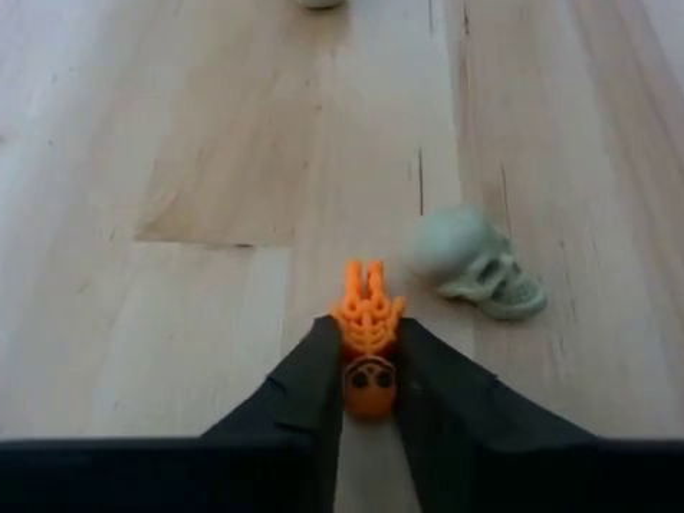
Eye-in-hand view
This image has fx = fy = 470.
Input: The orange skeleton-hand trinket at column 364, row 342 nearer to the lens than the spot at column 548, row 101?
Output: yes
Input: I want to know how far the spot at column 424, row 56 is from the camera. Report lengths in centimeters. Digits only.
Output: 14.2
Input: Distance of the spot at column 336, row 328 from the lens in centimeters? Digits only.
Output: 10.0
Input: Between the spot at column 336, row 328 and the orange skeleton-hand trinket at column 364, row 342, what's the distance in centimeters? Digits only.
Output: 0.7
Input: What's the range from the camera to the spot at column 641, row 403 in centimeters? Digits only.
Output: 9.7
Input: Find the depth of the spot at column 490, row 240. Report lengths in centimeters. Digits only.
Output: 9.9
